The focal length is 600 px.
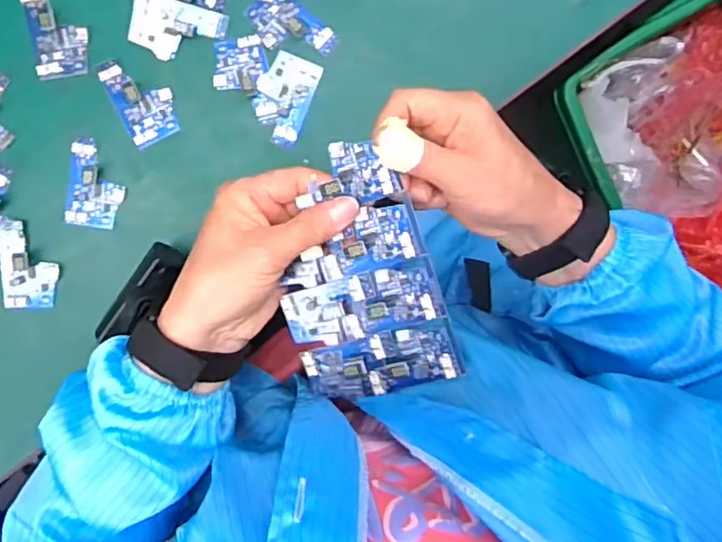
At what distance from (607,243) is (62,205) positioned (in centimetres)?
35.7

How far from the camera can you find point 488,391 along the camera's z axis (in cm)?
33.1

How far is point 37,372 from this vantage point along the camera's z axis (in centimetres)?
42.1

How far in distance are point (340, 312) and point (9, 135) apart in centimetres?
25.2

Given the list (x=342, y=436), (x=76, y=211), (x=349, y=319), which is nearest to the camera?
(x=342, y=436)

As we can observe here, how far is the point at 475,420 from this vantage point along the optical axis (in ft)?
1.014

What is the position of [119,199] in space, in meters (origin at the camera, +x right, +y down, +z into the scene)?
(-0.164, -0.048, 0.407)

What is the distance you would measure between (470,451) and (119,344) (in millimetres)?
205

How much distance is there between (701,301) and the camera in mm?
388

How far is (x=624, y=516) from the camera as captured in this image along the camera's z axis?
233 millimetres

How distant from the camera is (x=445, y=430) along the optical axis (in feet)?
1.012

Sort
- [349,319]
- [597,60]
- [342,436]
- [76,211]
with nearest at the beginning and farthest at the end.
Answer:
[342,436]
[349,319]
[76,211]
[597,60]

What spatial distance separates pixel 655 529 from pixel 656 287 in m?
0.193

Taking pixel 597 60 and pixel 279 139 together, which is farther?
pixel 597 60

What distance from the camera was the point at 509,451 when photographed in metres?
0.289

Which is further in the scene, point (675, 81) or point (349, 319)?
point (675, 81)

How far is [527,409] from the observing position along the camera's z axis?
1.011 ft

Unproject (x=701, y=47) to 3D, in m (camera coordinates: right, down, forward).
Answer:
(0.347, -0.227, 0.609)

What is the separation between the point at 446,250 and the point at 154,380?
0.985ft

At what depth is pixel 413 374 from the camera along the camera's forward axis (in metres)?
0.363

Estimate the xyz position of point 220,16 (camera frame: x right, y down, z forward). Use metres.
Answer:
(-0.094, -0.169, 0.398)

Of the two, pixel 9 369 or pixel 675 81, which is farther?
pixel 675 81

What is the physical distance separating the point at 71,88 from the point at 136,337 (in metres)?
0.179
